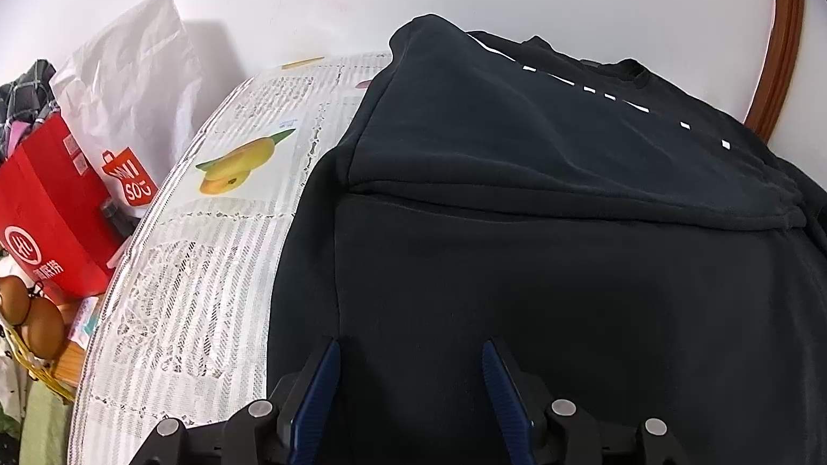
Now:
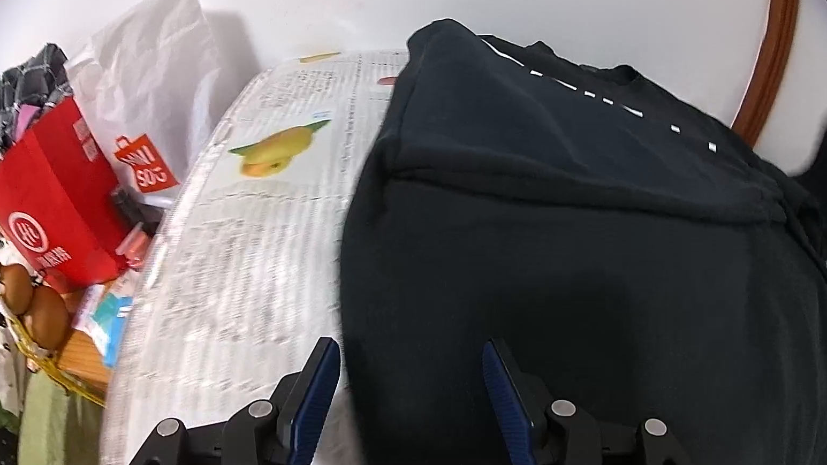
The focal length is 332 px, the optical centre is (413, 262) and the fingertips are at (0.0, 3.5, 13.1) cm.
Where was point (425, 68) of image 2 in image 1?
[401, 69]
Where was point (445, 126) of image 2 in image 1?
[414, 131]
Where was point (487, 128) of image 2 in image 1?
[462, 131]
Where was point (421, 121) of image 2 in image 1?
[387, 126]
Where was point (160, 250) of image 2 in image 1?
[123, 270]
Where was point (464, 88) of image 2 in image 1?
[441, 87]
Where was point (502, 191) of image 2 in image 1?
[480, 204]
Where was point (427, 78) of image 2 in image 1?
[401, 79]
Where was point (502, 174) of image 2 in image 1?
[480, 184]
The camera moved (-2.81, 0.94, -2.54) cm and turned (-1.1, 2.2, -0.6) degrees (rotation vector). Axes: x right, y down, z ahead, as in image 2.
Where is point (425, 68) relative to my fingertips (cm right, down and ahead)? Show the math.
Same point in image 1: (401, 69)
Lens distortion: too large to triangulate
Depth ≈ 27.6 cm
Right of the camera ≈ 1.2 cm
Down from the camera ≈ -18.4 cm
From the fingertips = (right, down, depth) - fingertips = (1.2, -18.4, 27.6) - (0.0, 3.5, 13.1) = (1.2, -21.9, 14.5) cm
Is that point where the fingertips would close? no
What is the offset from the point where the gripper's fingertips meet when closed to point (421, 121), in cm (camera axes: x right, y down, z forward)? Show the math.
Same point in image 1: (387, 126)
Lens distortion: small
With the camera's turn undone = (387, 126) rotated by (1.1, -2.2, 0.6) degrees = (375, 118)
Disparity in x = 375 - 421 = -46 px
Pixels from centre = 375 - 413 = -38 px
Depth = (focal length * move right - pixels from centre * move ahead) / disparity = (332 * (-2.81) - (-38) * (-2.54)) / (-46) = (-932.92 - 96.52) / (-46) = -1029.44 / (-46) = 22.4 cm
Right of the camera ≈ 0.6 cm
Down from the camera ≈ -10.2 cm
From the fingertips = (right, down, depth) - fingertips = (0.6, -10.2, 22.4) - (0.0, 3.5, 13.1) = (0.6, -13.7, 9.3) cm
Is that point where the fingertips would close? no
